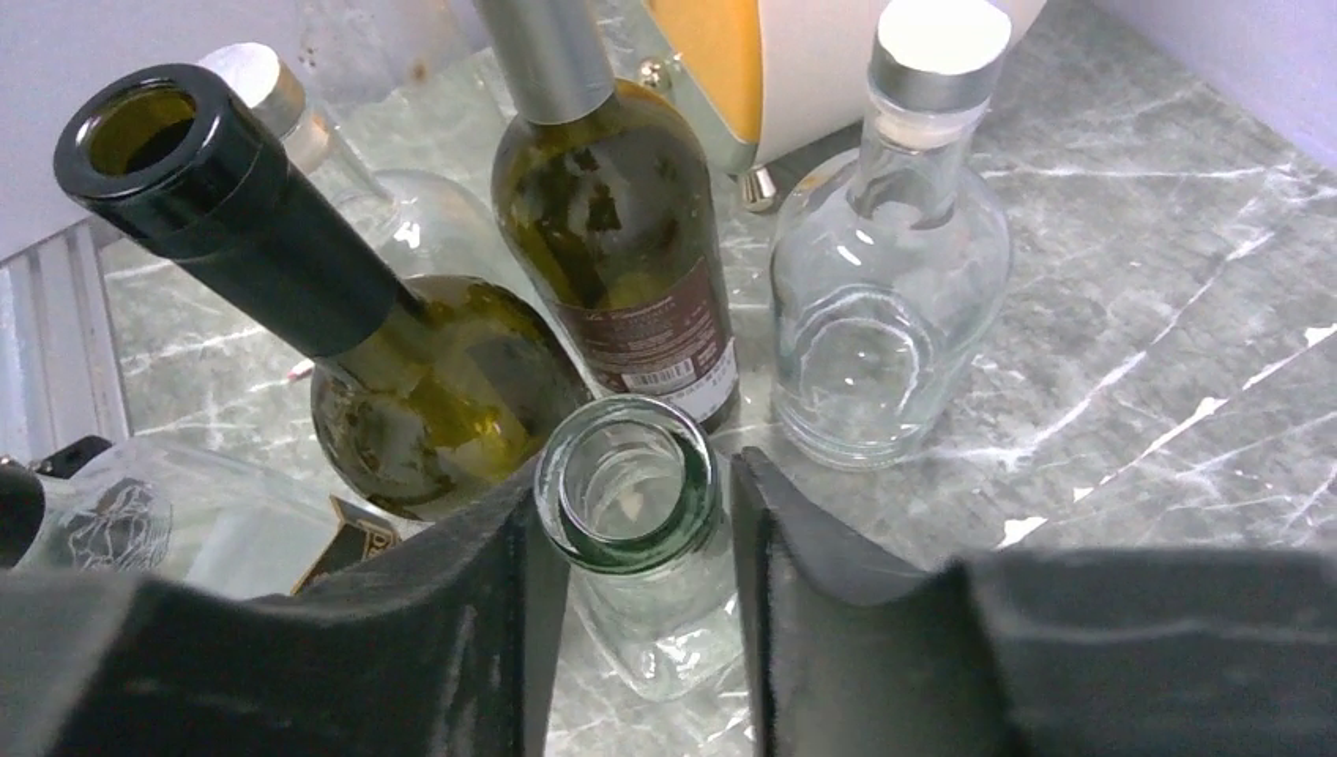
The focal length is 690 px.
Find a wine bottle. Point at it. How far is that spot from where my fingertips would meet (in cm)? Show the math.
Where the fingertips would meet: pixel (654, 461), depth ≈ 14.9 cm
Wine bottle: pixel (601, 177), depth ≈ 20.3 cm
Forward = object depth − fingertip depth = 20.3 − 14.9 = 5.4 cm
Right of the fingertips ≈ -1.8 cm
Down from the fingertips ≈ -7.7 cm
Distance = √(forward² + right² + down²) = √(5.4² + (-1.8)² + (-7.7)²) = 9.6 cm
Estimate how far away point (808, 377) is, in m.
0.303
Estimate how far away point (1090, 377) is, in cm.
36.5
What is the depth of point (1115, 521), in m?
0.334
